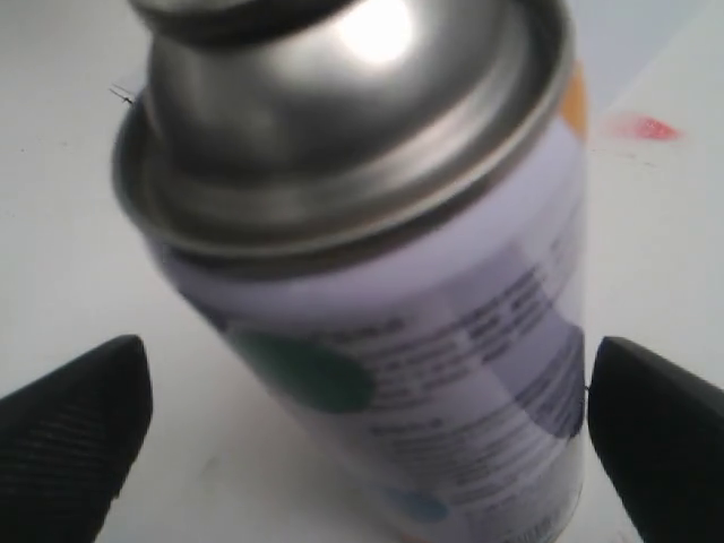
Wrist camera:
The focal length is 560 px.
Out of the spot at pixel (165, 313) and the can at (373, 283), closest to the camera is the can at (373, 283).
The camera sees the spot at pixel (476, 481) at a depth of 3.7 inches.
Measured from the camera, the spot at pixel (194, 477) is 7.4 inches away.
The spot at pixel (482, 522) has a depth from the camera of 4.4 inches.
